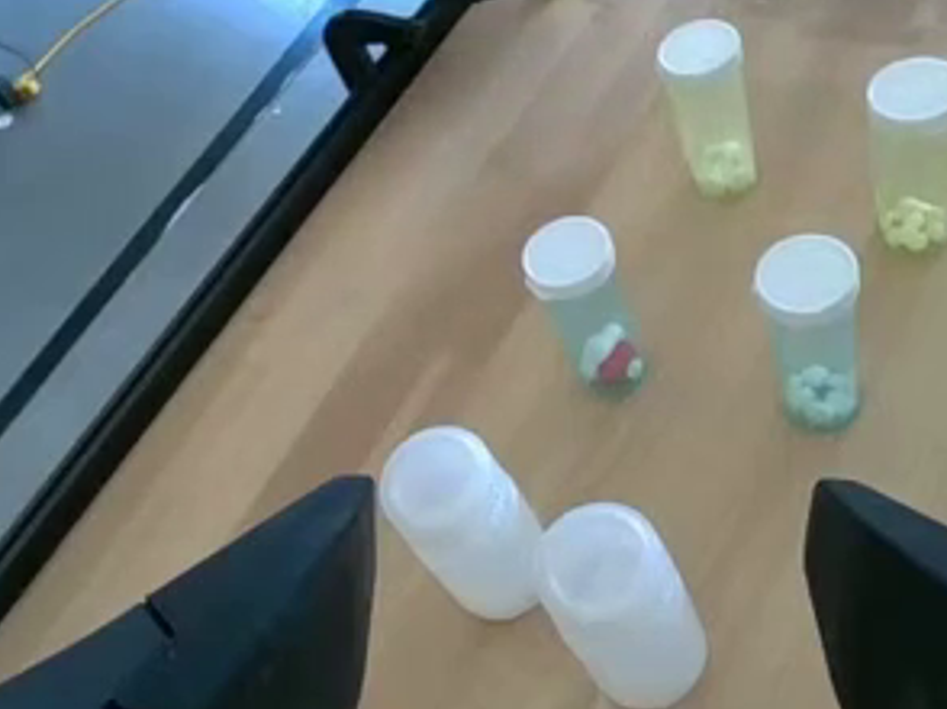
- the white bottle near x=455, y=507 - width: 3.1 centimetres
- d(the wooden board near x=391, y=339, the white bottle near x=455, y=507): 32.7 centimetres
- distance from camera to the white bottle near x=455, y=507: 26.7 centimetres
